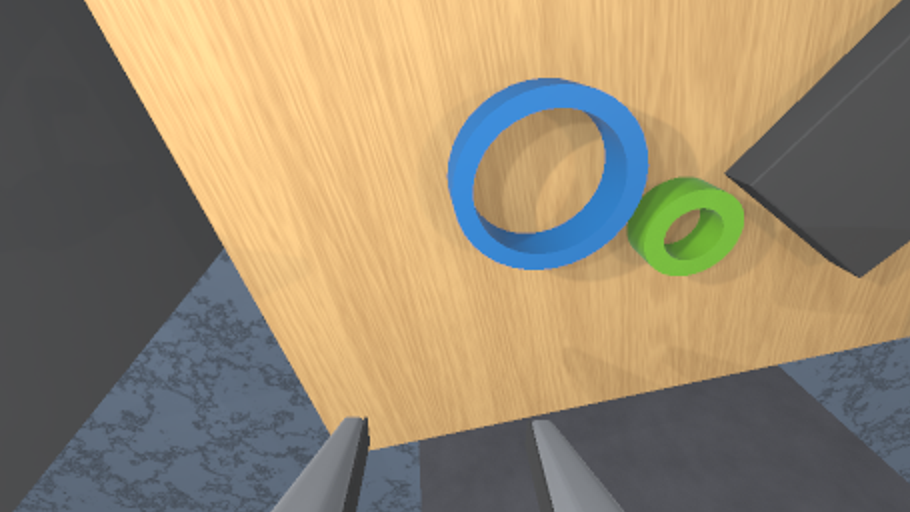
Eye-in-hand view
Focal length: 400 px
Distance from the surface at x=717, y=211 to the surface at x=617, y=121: 3.3 inches
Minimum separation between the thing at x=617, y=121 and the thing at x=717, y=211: 0.6 inches
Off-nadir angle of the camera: 32°
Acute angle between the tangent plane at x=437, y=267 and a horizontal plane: 0°
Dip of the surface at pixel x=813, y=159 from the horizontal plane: 0°
